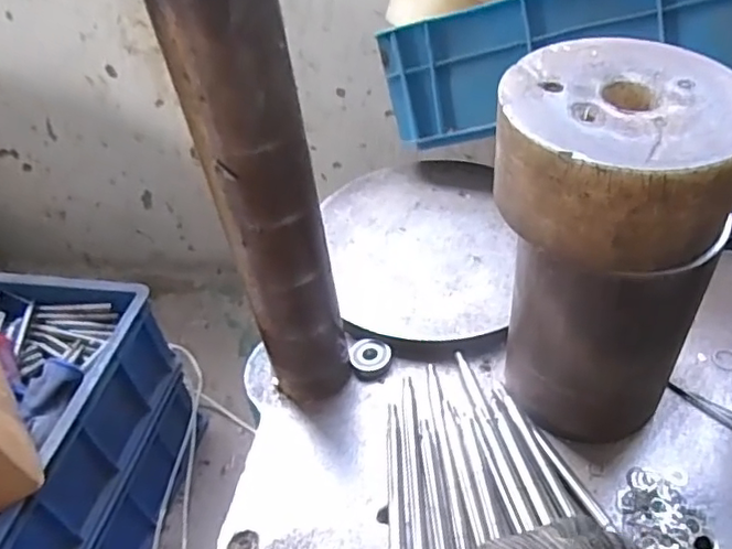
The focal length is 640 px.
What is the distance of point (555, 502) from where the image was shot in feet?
1.398

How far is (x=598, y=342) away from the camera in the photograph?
1.288ft

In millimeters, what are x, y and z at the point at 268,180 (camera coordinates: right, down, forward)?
(-55, -54, 394)

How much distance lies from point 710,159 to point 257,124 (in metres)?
0.239

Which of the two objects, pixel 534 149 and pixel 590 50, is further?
pixel 590 50

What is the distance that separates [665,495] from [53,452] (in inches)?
24.66

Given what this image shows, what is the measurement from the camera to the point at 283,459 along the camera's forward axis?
501mm

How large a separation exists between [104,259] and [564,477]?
3.750 feet

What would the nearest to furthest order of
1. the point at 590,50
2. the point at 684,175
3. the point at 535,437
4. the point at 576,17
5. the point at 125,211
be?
1. the point at 684,175
2. the point at 590,50
3. the point at 535,437
4. the point at 576,17
5. the point at 125,211

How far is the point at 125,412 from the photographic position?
2.805 feet

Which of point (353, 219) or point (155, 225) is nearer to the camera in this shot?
point (353, 219)

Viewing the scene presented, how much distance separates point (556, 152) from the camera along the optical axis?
324mm

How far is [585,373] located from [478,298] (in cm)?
16.5

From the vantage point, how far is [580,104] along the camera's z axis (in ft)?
1.160

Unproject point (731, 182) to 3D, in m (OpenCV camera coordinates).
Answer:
(0.196, -0.050, 0.322)

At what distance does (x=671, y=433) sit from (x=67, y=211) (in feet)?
3.801

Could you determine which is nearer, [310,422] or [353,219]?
[310,422]

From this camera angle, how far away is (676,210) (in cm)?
31.9

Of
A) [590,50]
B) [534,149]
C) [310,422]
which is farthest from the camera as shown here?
[310,422]

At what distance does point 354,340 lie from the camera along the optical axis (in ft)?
1.840

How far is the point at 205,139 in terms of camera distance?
0.378 m

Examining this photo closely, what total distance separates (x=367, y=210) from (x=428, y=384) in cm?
22.5

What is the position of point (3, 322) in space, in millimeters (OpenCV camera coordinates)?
(-476, 69, 926)
